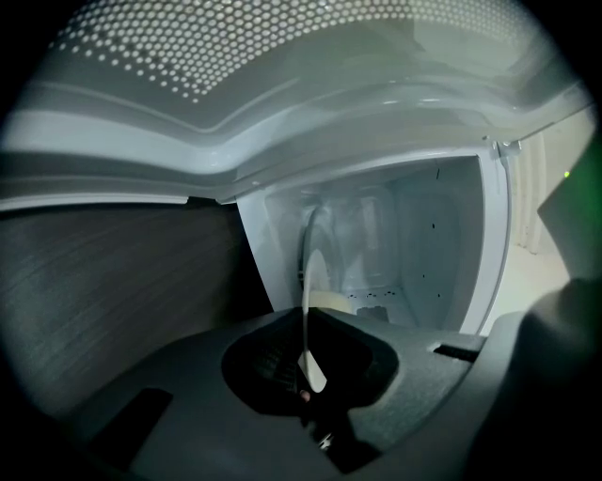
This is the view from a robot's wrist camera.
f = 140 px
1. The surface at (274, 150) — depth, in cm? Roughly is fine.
6 cm
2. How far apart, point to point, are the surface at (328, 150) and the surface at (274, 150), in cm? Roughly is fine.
3 cm
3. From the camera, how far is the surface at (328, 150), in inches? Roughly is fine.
3 in
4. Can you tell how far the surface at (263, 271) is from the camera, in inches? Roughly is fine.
5 in
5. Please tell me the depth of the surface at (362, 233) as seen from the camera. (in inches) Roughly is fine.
14 in
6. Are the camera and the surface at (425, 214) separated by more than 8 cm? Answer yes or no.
Yes
